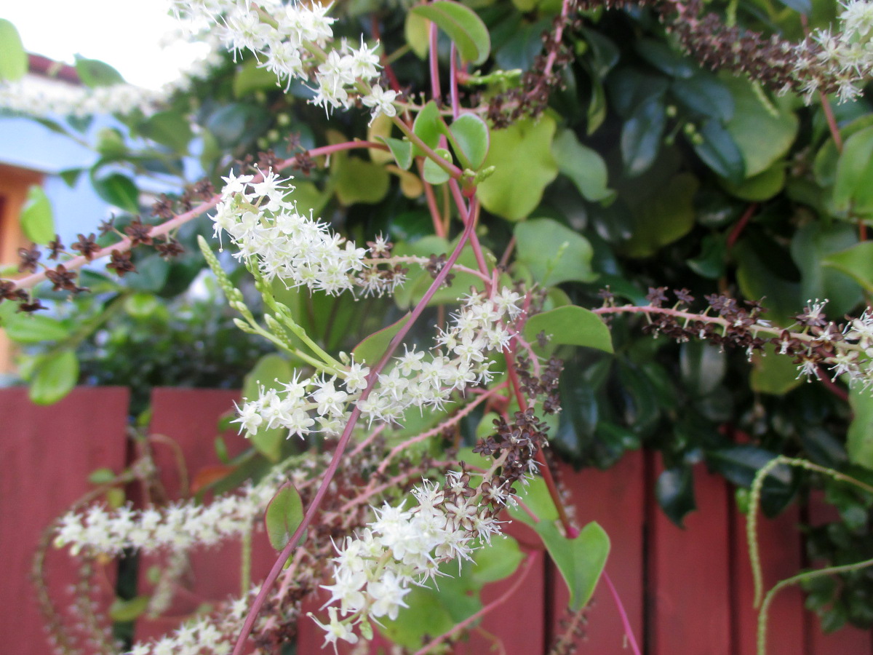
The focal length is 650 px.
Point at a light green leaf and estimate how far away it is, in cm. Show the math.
Position in the image: (564, 549)
Endpoints: (527, 488), (594, 586)
Apparent size = √((594 - 527)² + (586 - 488)²) = 119 px
True size ≈ 4.9 cm
Distance from the camera = focal length · true size / apparent size = 650 · 4.9 / 119 = 26.8 cm
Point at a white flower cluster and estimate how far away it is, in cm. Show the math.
Position in the image: (393, 383)
Endpoints: (247, 433), (519, 313)
Apparent size = √((519 - 247)² + (433 - 313)²) = 297 px
True size ≈ 10.6 cm
Distance from the camera = focal length · true size / apparent size = 650 · 10.6 / 297 = 23.2 cm
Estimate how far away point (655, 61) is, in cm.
36.6
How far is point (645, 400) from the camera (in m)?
0.40
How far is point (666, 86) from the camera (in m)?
0.37
